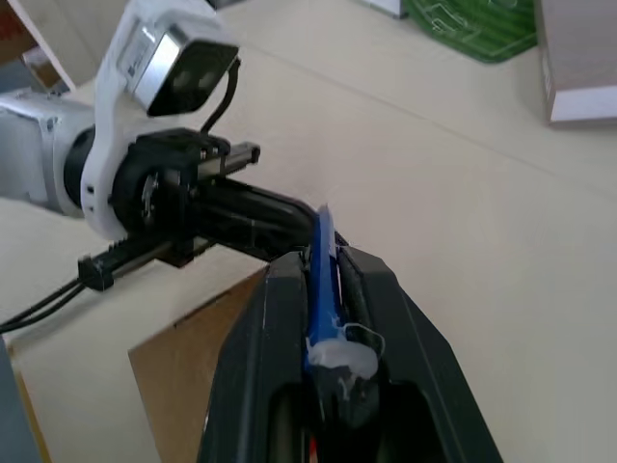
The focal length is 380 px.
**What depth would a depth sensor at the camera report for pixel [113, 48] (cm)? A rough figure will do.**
Roughly 15 centimetres.

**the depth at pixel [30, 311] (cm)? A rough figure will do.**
Roughly 29 centimetres.

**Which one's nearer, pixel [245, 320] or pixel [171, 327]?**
Pixel [245, 320].

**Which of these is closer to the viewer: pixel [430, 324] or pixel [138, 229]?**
Pixel [430, 324].

